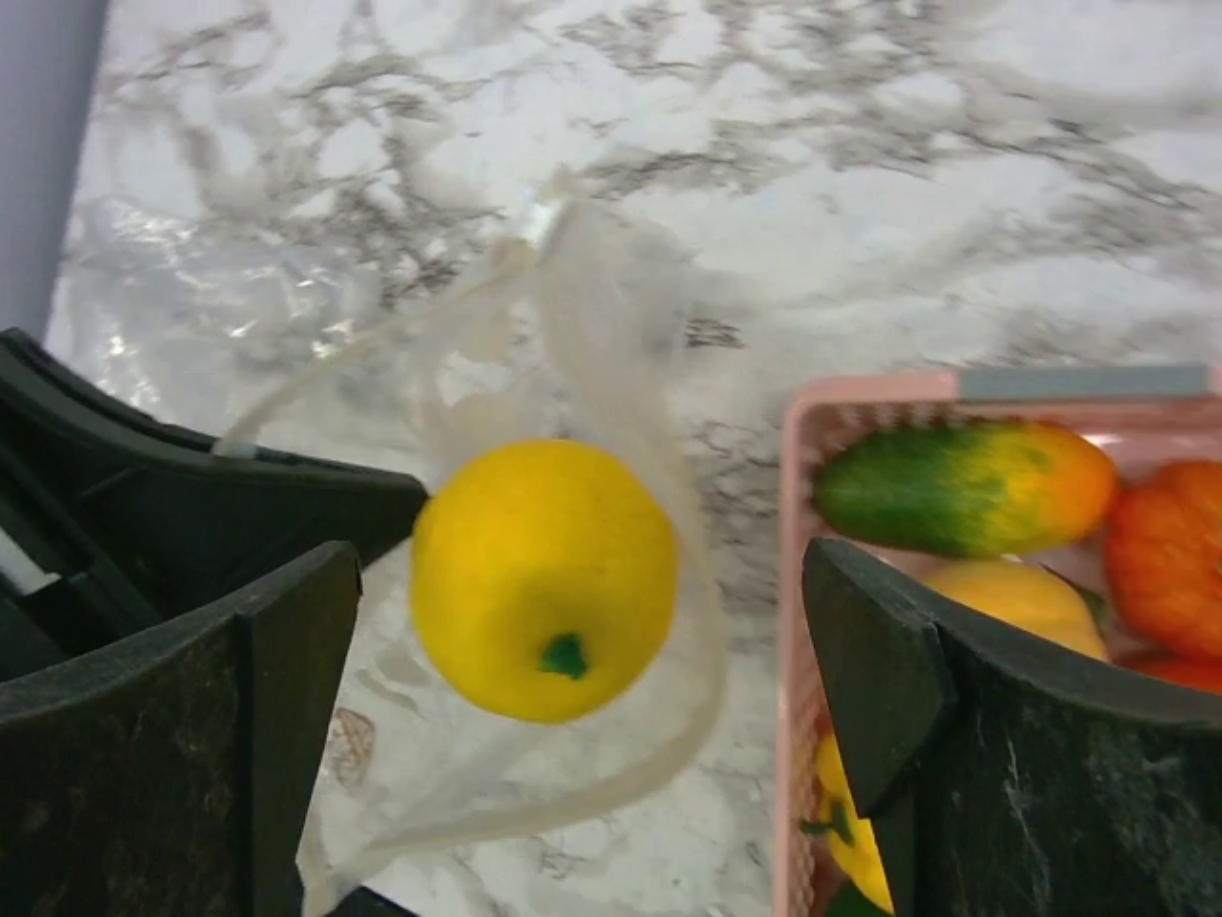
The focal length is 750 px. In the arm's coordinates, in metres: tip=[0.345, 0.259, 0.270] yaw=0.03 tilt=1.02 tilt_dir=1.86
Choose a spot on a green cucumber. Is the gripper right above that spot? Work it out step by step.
Green cucumber: at (955, 490)
Going straight down, the gripper lands at: (670, 547)
Offset right in the image ≈ 0.080 m
Offset up in the image ≈ 0.021 m
Image right, in the arm's axes = (cos(yaw), sin(yaw)) = (cos(0.03), sin(0.03)) = (1.000, 0.030)
Image up, in the arm's axes = (-sin(yaw), cos(yaw)) = (-0.030, 1.000)
Move = offset right · image right + offset up · image up = 0.080 · (1.000, 0.030) + 0.021 · (-0.030, 1.000) = (0.079, 0.023) m
Target = tip + move = (0.345, 0.259) + (0.079, 0.023) = (0.424, 0.282) m
Distance to move = √(0.079² + 0.023²) = 0.082 m
Lined up (within 0.02 m)? 0.082 ≥ 0.02, so no
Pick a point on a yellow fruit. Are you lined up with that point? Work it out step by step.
Yellow fruit: at (547, 572)
Going straight down, the gripper lands at: (670, 547)
Offset right in the image ≈ -0.024 m
Offset up in the image ≈ -0.005 m
Image right, in the arm's axes = (cos(yaw), sin(yaw)) = (cos(0.03), sin(0.03)) = (1.000, 0.030)
Image up, in the arm's axes = (-sin(yaw), cos(yaw)) = (-0.030, 1.000)
Move = offset right · image right + offset up · image up = -0.024 · (1.000, 0.030) + (-0.005) · (-0.030, 1.000) = (-0.024, -0.006) m
Target = tip + move = (0.345, 0.259) + (-0.024, -0.006) = (0.321, 0.253) m
Distance to move = √((-0.024)² + (-0.006)²) = 0.025 m
Lined up (within 0.02 m)? 0.025 ≥ 0.02, so no
